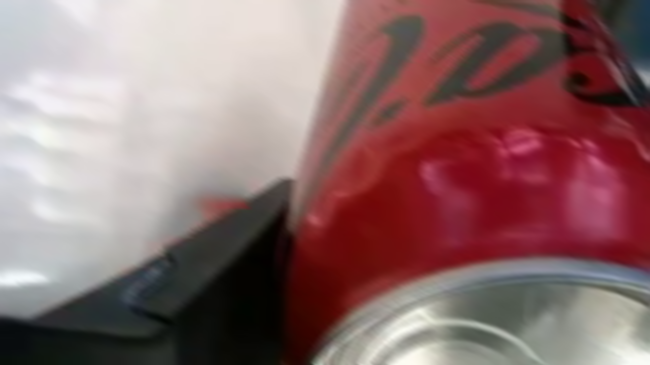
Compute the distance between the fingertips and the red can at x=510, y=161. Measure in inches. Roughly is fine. About 2 inches from the red can at x=510, y=161.
